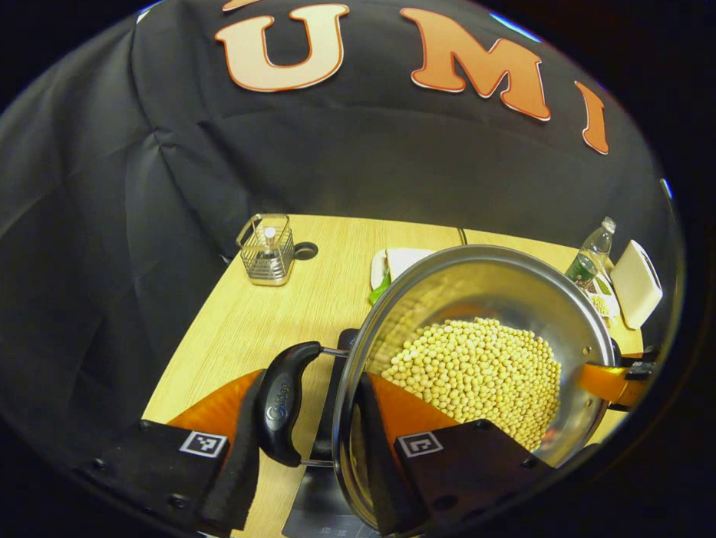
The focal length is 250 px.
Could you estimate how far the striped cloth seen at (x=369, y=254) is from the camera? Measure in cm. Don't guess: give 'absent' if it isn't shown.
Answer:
absent
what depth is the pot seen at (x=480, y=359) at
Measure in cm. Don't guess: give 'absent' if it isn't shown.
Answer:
19.3 cm
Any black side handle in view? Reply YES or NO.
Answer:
YES
